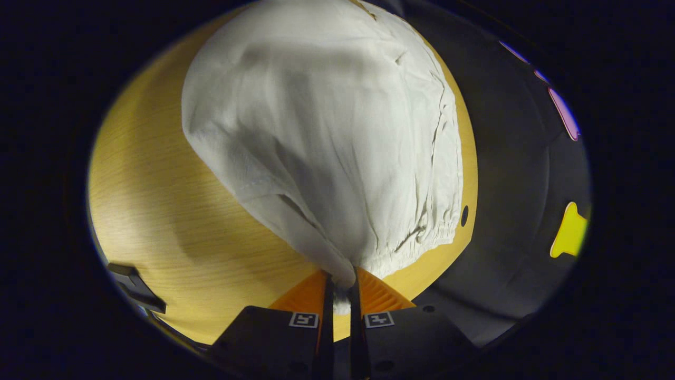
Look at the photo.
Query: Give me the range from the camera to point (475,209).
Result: 0.414 meters
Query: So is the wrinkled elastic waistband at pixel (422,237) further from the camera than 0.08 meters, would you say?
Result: yes
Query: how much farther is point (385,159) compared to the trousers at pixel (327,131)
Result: 0.028 meters
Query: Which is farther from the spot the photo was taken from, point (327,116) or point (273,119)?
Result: point (327,116)
